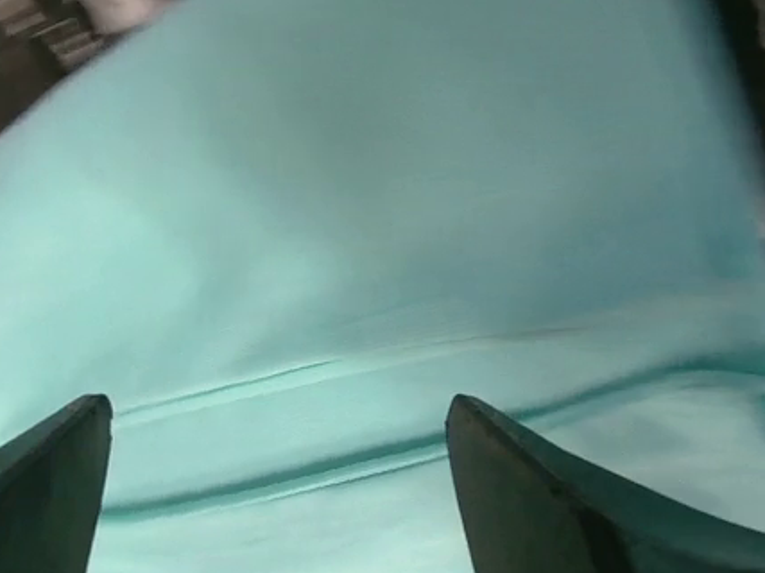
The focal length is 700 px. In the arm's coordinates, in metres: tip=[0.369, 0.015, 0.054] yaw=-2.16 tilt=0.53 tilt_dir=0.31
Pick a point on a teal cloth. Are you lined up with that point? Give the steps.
Teal cloth: at (427, 158)
Going straight down, the gripper lands at: (341, 321)
Offset right in the image ≈ 0.017 m
Offset up in the image ≈ 0.044 m
Image right, in the arm's axes = (cos(yaw), sin(yaw)) = (cos(-2.16), sin(-2.16)) = (-0.556, -0.831)
Image up, in the arm's axes = (-sin(yaw), cos(yaw)) = (0.831, -0.556)
Move = offset right × image right + offset up × image up = 0.017 × (-0.556, -0.831) + 0.044 × (0.831, -0.556) = (0.027, -0.039) m
Goal = tip + move = (0.369, 0.015) + (0.027, -0.039) = (0.396, -0.024) m
Distance to move = √(0.027² + (-0.039)²) = 0.047 m
Lined up (within 0.02 m)? 0.047 ≥ 0.02, so no
